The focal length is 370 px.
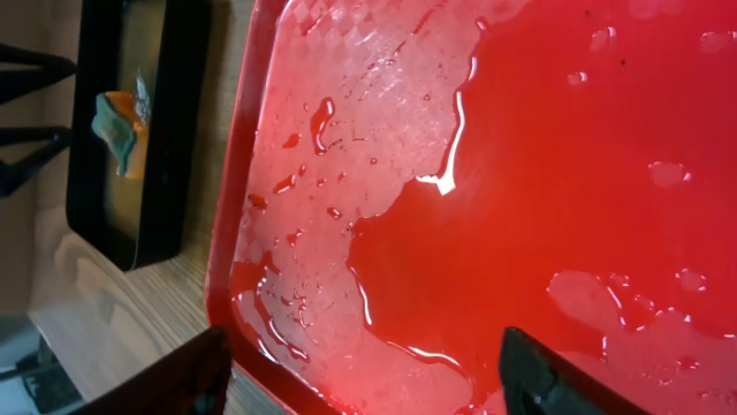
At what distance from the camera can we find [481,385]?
19.0cm

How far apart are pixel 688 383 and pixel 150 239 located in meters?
0.371

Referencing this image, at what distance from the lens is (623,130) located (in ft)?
0.507

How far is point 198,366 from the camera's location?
0.250 ft

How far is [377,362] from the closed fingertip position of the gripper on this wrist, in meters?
0.145

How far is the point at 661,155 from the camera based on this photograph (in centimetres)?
14.7

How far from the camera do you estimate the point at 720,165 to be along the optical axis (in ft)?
0.452

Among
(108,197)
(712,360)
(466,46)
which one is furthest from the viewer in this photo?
(108,197)

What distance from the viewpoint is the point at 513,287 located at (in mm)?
181

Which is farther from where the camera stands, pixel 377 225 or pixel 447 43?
pixel 377 225

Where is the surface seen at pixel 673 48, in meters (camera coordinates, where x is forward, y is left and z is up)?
(0.146, -0.121, 0.062)

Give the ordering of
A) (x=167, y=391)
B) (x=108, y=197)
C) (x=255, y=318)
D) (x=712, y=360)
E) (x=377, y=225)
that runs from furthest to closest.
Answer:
(x=108, y=197) → (x=255, y=318) → (x=377, y=225) → (x=712, y=360) → (x=167, y=391)

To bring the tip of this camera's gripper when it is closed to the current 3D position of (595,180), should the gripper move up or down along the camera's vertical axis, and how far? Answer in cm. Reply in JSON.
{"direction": "up", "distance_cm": 4.6}

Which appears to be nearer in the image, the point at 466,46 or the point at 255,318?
the point at 466,46

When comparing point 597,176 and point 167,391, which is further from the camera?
point 597,176

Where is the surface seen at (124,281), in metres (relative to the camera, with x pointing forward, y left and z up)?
(0.427, 0.277, -0.087)

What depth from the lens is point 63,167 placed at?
0.541 metres

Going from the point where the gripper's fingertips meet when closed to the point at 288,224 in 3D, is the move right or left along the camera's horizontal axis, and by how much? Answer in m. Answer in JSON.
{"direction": "left", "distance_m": 0.055}

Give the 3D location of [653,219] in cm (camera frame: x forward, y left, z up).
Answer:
(14.9, -11.6, -0.5)

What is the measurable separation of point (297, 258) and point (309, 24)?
163mm

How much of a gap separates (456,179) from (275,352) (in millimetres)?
186

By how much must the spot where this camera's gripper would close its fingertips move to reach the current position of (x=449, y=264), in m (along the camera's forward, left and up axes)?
(0.104, -0.045, 0.004)

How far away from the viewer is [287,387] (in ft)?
0.857

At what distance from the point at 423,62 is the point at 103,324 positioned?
0.498 meters

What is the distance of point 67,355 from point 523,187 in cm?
66.2

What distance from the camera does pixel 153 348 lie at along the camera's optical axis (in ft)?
1.274

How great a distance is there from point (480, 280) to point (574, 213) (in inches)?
2.14
